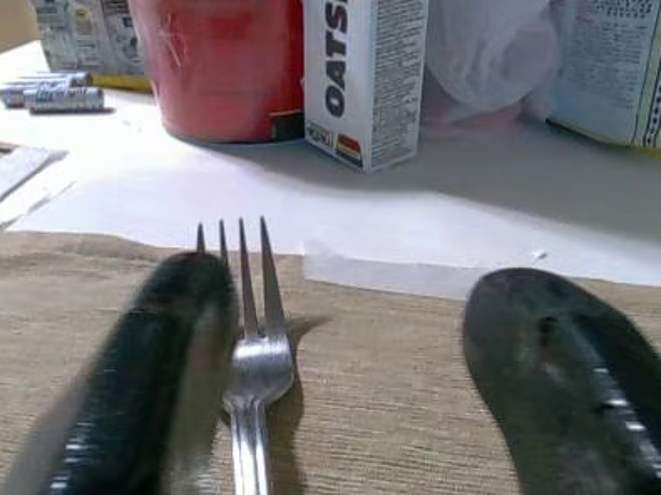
Along the camera's viewing axis, the shiny metal fork at <253, 403> is 0.16 m out.
The spot at pixel <256, 136> has a depth from the camera of 0.33 m.
Measured point to point, the spot at pixel <258, 189> and the shiny metal fork at <253, 403> are 0.14 m apart.
In this image, the depth of the spot at pixel <57, 280> is roughly 0.22 m.
Comparing how far the spot at pixel <42, 348> and the spot at pixel <258, 189> are from the camera, the nearer is the spot at pixel <42, 348>.
